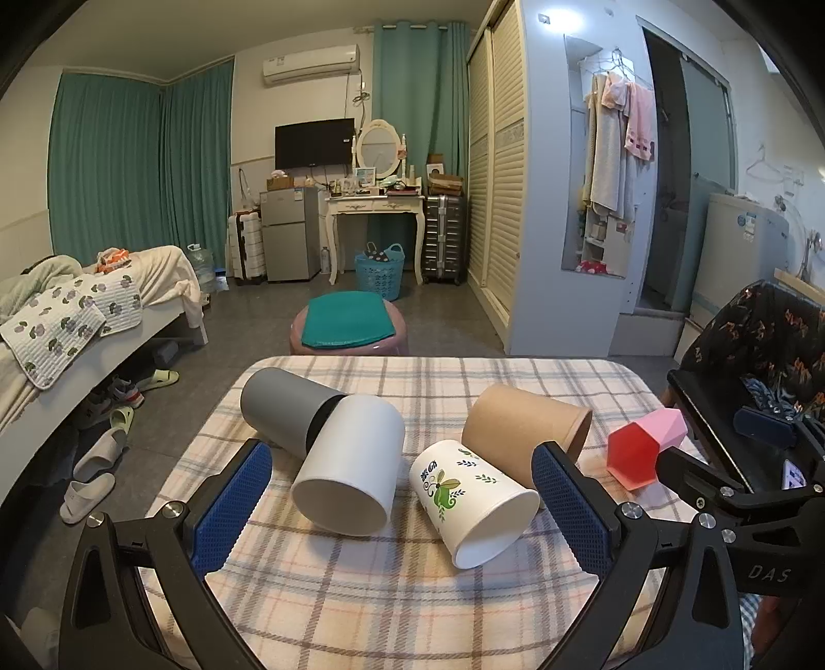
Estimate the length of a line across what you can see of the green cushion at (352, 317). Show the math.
True size ≈ 18.4 cm
Edges: (305, 322), (388, 315)
Apparent size = sqrt((388 - 305)^2 + (322 - 315)^2) = 83 px
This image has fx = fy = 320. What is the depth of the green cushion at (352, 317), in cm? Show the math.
Depth = focal length * true size / apparent size = 320 * 18.4 / 83 = 70.9 cm
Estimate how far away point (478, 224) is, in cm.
217.3
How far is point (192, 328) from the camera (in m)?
1.502
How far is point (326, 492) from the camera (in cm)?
19.0
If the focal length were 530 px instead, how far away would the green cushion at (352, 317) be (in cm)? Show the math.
Depth = focal length * true size / apparent size = 530 * 18.4 / 83 = 117.5 cm
